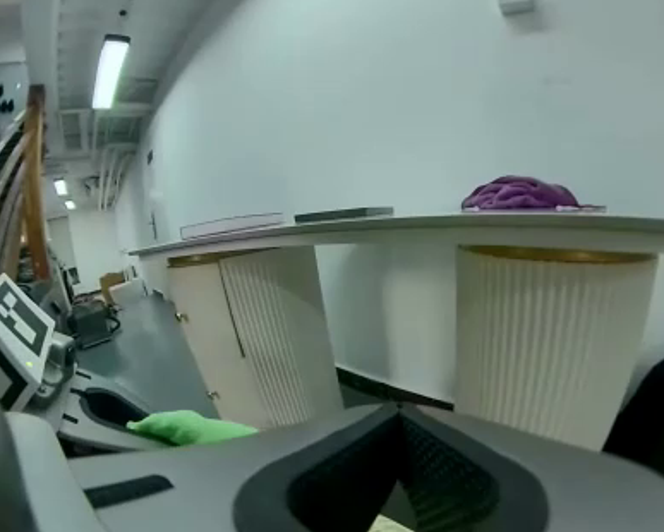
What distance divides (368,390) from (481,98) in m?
1.13

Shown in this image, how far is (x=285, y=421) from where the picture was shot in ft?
2.07

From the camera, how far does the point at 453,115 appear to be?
1.928 ft

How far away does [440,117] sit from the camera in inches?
24.23

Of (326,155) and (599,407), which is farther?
(326,155)

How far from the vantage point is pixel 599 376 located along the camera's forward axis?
17.1cm

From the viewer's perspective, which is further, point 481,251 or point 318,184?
point 318,184

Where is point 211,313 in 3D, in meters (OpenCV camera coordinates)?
(-0.266, 0.099, 0.566)

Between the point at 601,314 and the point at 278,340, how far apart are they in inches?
23.47

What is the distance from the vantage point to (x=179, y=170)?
210.5 centimetres

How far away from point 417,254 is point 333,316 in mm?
493

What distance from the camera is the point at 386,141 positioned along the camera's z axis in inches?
29.27

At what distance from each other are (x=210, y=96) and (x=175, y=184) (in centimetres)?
96.8

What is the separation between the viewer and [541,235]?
0.14m

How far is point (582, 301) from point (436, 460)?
0.22 m

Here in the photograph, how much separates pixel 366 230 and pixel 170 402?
162.7cm

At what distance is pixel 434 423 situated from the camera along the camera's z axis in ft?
0.27

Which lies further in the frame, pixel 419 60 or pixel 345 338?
pixel 345 338

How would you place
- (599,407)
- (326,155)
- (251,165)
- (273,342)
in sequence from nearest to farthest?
(599,407)
(273,342)
(326,155)
(251,165)

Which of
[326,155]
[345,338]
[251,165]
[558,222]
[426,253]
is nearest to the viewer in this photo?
[558,222]

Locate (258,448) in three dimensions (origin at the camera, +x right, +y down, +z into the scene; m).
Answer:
(-0.026, 0.056, 0.072)

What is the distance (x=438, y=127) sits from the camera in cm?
62.5

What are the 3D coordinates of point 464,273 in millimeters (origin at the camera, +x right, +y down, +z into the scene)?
(165, 8, 299)
